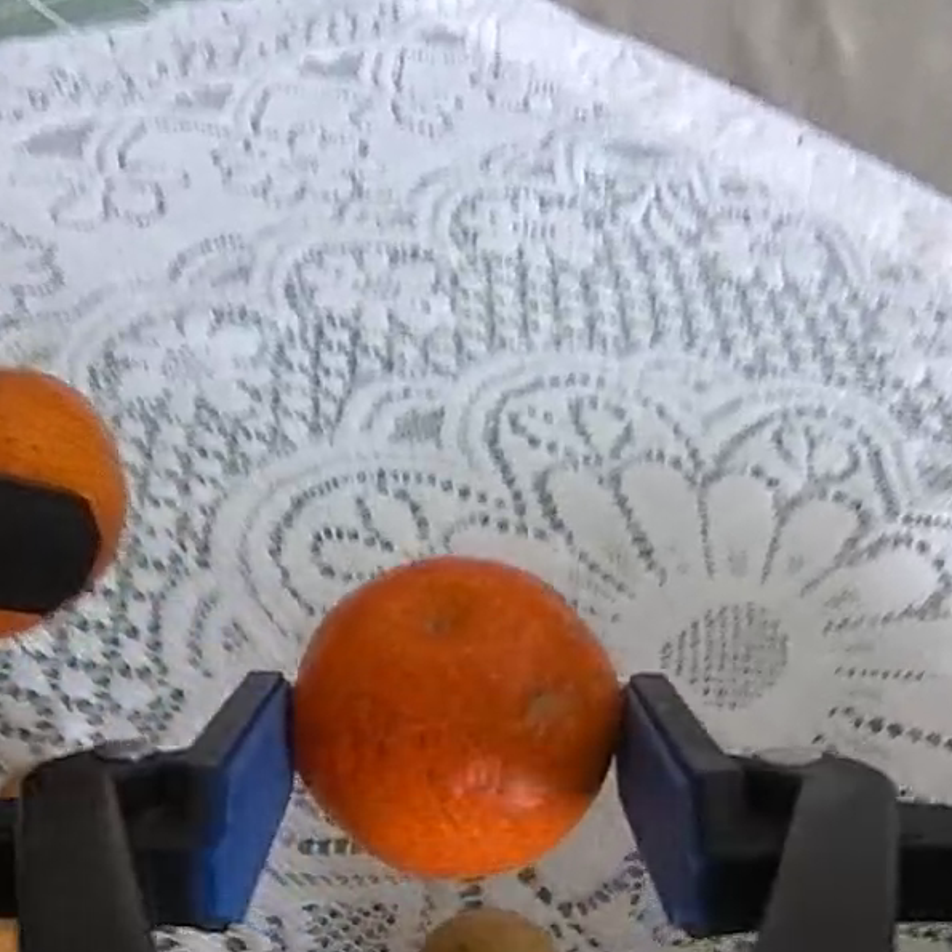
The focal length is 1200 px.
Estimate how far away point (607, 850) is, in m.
0.239
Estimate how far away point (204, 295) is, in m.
0.381
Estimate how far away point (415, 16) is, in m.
0.593
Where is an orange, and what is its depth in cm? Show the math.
Pixel: (455, 706)
Edges: (341, 603), (568, 830)
Apparent size = sqrt((568 - 341)**2 + (830 - 603)**2) = 321 px
Physical size ~ 3.8 cm
Depth = focal length * physical size / apparent size = 1200 * 3.8 / 321 = 14.2 cm
